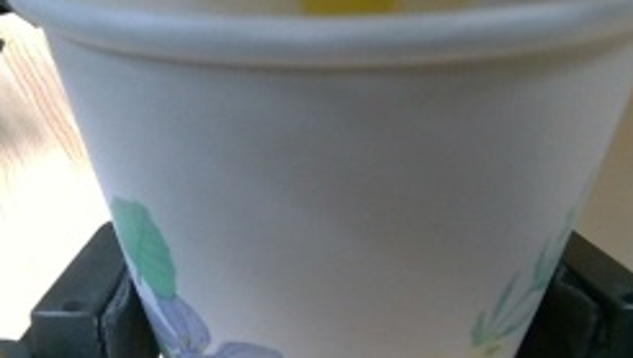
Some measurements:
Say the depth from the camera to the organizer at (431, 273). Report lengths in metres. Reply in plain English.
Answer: I can't see the organizer here.
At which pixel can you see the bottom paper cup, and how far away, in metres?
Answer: (340, 284), 0.053 m
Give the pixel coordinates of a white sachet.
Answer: I can't answer that: there isn't a white sachet in the photo.
